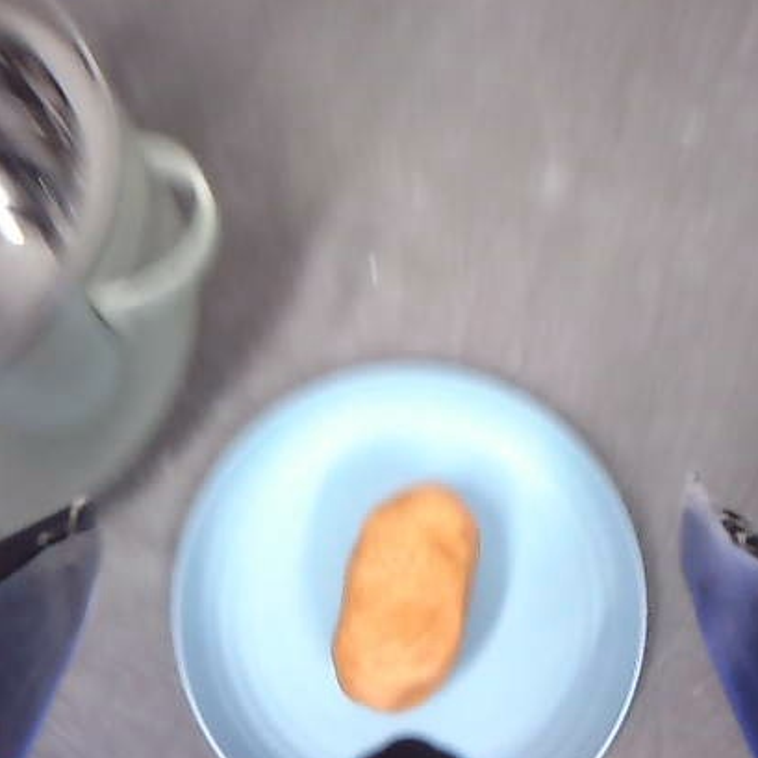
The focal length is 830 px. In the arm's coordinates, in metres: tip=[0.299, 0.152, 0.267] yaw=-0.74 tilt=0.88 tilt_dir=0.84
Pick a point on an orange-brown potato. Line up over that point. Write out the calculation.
Orange-brown potato: pixel (408, 579)
Going straight down, the gripper lands at: (399, 702)
Gap right in the picture ≈ 0.004 m
Gap up in the picture ≈ 0.042 m
Picture right, in the arm's axes = (cos(yaw), sin(yaw)) = (cos(-0.74), sin(-0.74)) = (0.738, -0.674)
Picture up, in the arm's axes = (-sin(yaw), cos(yaw)) = (0.674, 0.738)
Move = gap right × picture right + gap up × picture up = 0.004 × (0.738, -0.674) + 0.042 × (0.674, 0.738) = (0.031, 0.028) m
Goal = tip + move = (0.299, 0.152) + (0.031, 0.028) = (0.330, 0.180) m
Distance to move = √(0.031² + 0.028²) = 0.042 m
Lined up before the move (within 0.02 m)? 0.042 ≥ 0.02, so no
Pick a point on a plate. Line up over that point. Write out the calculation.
Plate: pixel (532, 707)
Going straight down, the gripper lands at: (399, 702)
Gap right in the picture ≈ 0.057 m
Gap up in the picture ≈ 0.003 m
Picture right, in the arm's axes = (cos(yaw), sin(yaw)) = (cos(-0.74), sin(-0.74)) = (0.738, -0.674)
Picture up, in the arm's axes = (-sin(yaw), cos(yaw)) = (0.674, 0.738)
Move = gap right × picture right + gap up × picture up = 0.057 × (0.738, -0.674) + 0.003 × (0.674, 0.738) = (0.044, -0.036) m
Goal = tip + move = (0.299, 0.152) + (0.044, -0.036) = (0.343, 0.116) m
Distance to move = √(0.044² + (-0.036)²) = 0.057 m
Lined up before the move (within 0.02 m)? 0.057 ≥ 0.02, so no
